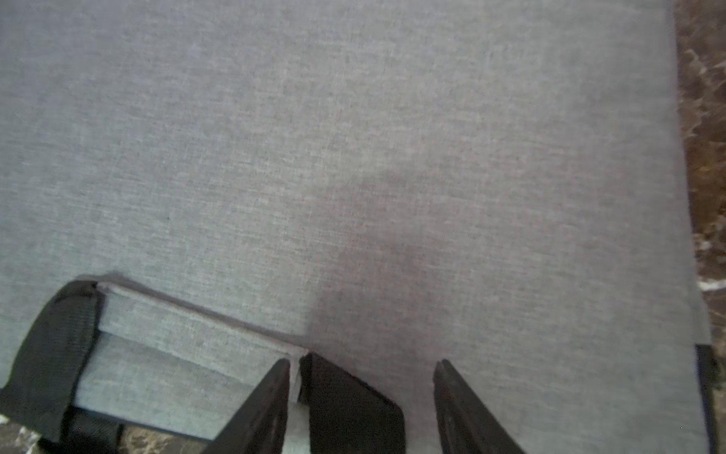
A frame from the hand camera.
**Question:** So how far away from us is the point at column 89, row 141 in this picture in cm? Format: JSON
**Answer:** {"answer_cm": 13.1}

**Question:** So how far away from us is the point at column 599, row 62 in this picture in cm? Format: JSON
**Answer:** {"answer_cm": 12.1}

**Question:** Could you estimate how far the point at column 505, row 158 is from the camera in cm? Format: JSON
**Answer:** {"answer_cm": 11.6}

**Question:** distance camera the point at column 539, row 81
Give it in cm. Format: JSON
**Answer:** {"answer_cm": 12.1}

**Question:** What is the depth value of the point at column 133, row 181 in cm? Format: JSON
**Answer:** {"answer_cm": 12.6}

